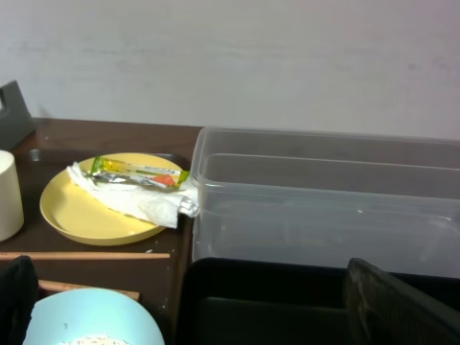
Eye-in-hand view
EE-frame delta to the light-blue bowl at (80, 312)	8 centimeters to the left, 12 centimeters down, 9 centimeters forward
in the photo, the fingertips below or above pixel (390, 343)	above
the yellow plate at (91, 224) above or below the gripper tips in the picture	above
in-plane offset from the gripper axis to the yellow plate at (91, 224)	11 centimeters to the left, 13 centimeters down
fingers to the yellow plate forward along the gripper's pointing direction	23 centimeters
